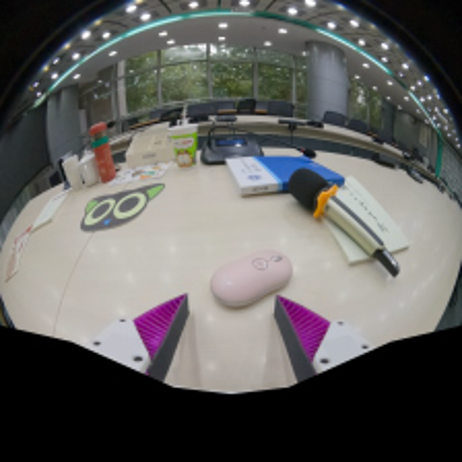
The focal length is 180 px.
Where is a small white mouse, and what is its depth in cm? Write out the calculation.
Position in the image: (244, 281)
Edges: (242, 258), (261, 295)
Size in the image = sqrt((261 - 242)^2 + (295 - 258)^2) = 42 px
True size: about 4.8 cm
Distance = focal length * true size / size in the image = 180 * 4.8 / 42 = 20.6 cm
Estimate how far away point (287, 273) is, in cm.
20.9
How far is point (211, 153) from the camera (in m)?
0.54
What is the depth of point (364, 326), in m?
0.15
